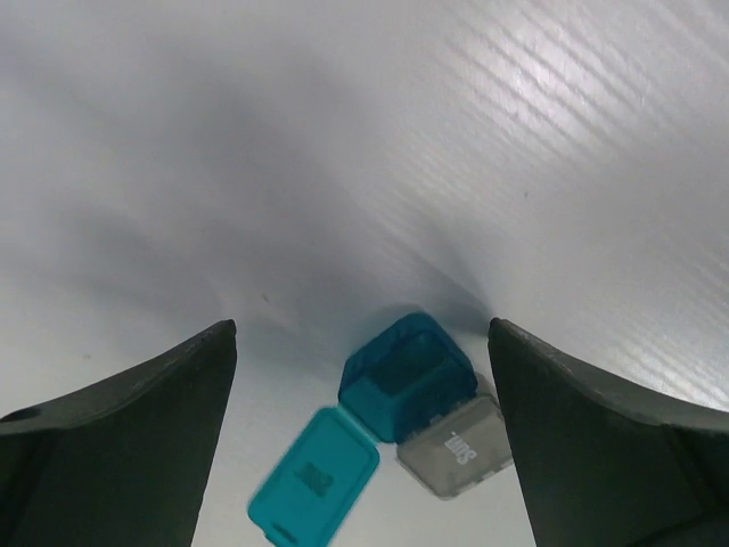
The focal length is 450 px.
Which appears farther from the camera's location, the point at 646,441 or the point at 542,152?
the point at 542,152

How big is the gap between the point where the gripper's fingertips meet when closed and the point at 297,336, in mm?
24

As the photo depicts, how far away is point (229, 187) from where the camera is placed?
13.7 centimetres

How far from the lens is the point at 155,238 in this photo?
0.145 m

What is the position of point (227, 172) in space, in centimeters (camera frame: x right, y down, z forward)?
(-4.3, -3.2, 13.6)

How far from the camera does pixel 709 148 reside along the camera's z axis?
0.413ft

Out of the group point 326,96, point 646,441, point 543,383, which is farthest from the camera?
point 326,96

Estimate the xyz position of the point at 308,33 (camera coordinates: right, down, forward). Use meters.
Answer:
(-0.017, -0.067, 0.121)

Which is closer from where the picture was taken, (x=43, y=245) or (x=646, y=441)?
(x=646, y=441)

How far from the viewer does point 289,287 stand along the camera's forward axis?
0.148m

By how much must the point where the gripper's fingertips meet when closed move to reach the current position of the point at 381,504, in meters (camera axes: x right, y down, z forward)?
(0.007, 0.075, 0.031)

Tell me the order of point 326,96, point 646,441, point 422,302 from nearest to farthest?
point 646,441 < point 326,96 < point 422,302

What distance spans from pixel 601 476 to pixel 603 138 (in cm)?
9.3

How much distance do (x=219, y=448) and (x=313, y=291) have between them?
79mm

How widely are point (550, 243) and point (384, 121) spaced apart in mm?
63

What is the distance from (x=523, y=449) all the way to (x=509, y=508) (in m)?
0.078

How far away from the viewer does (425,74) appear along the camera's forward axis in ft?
0.404

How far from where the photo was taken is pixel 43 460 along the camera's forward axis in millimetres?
61

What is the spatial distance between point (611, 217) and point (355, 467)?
10.9 cm

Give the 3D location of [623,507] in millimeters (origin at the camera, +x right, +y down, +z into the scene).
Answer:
(42, 38, 72)

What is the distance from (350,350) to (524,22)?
0.112 meters

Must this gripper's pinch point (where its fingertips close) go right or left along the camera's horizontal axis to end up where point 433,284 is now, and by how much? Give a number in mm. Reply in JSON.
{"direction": "right", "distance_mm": 23}

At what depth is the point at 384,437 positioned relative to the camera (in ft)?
0.456

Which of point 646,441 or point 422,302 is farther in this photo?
point 422,302

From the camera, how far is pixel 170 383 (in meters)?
0.099

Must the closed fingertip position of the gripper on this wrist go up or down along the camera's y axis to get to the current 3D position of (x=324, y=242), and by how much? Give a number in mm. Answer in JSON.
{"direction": "up", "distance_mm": 29}

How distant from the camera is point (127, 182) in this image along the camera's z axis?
0.139 meters
